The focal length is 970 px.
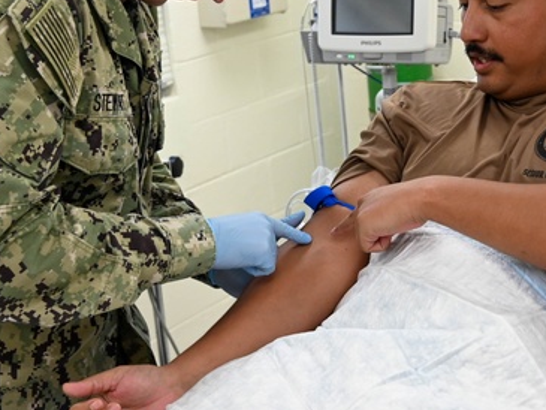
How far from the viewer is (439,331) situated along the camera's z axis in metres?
1.33

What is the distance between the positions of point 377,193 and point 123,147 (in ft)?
1.55

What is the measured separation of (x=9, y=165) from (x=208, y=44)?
2299 millimetres

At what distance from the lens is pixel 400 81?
355 cm

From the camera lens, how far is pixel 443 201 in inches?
58.6

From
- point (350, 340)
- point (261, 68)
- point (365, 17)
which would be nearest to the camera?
point (350, 340)

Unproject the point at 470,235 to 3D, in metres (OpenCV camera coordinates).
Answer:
(0.30, 0.05, 1.47)

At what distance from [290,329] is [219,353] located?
0.45ft

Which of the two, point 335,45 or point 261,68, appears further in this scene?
point 261,68

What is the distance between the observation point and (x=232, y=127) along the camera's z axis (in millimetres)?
3481

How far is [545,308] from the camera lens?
4.57ft

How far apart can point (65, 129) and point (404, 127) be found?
83 cm

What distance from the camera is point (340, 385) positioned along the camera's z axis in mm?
1276

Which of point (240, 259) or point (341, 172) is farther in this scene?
point (341, 172)

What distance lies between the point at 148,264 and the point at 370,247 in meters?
0.47

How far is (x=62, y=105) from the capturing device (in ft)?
3.80

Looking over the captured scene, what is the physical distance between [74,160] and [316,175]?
53.5 inches

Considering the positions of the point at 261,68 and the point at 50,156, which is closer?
the point at 50,156

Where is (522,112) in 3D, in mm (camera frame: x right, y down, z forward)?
(448, -164, 1711)

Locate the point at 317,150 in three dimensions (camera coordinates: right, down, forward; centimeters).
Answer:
(18, -22, 390)

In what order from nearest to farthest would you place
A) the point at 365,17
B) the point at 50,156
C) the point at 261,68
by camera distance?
the point at 50,156 < the point at 365,17 < the point at 261,68

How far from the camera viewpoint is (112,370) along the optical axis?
1.41 meters

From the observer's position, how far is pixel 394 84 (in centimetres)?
264
